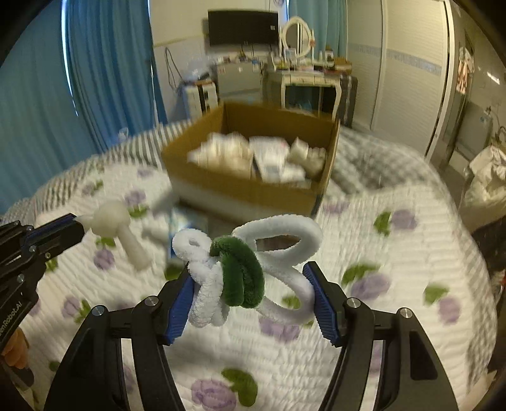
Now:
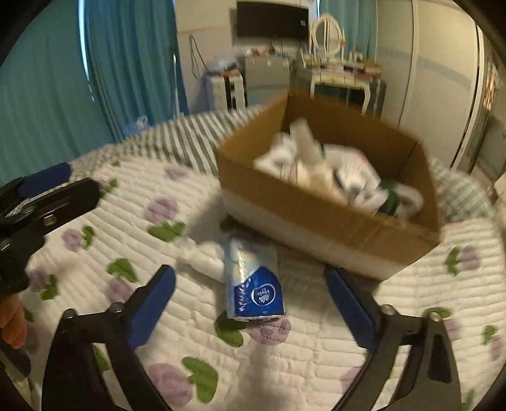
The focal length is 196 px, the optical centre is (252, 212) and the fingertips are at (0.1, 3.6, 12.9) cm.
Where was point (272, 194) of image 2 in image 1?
[199, 177]
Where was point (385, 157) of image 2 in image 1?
[312, 141]
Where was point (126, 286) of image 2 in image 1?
[108, 252]
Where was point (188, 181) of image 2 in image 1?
[153, 177]
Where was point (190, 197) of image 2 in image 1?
[154, 188]
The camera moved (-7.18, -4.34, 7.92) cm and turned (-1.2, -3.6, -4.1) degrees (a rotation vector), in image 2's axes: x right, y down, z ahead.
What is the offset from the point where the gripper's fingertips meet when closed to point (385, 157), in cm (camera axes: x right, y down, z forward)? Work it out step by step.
Same point in image 1: (312, 141)
Lens distortion: too large to triangulate
Depth ≈ 24.1 cm
Right of the camera ≈ 20.4 cm
Down from the camera ≈ -8.4 cm
Offset = (right, down, depth) − fingertips = (20.4, -8.4, 24.1) − (0.1, 3.6, 12.9) = (20.3, -12.0, 11.2) cm
Between the fingers? no
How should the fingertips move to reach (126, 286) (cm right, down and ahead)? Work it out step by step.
Same point in image 1: (108, 252)
Lens distortion: too large to triangulate
Depth ≈ 17.8 cm
Right of the camera ≈ -14.4 cm
Down from the camera ≈ 8.5 cm
Offset = (right, down, depth) − fingertips = (-14.4, 8.5, 17.8) − (0.1, 3.6, 12.9) = (-14.5, 4.9, 4.9) cm
Between the fingers? no
